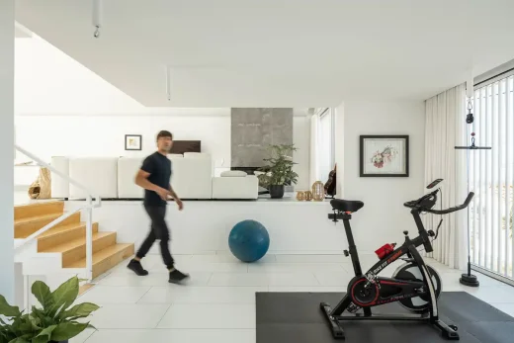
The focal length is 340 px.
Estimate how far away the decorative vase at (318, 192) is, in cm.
530.9
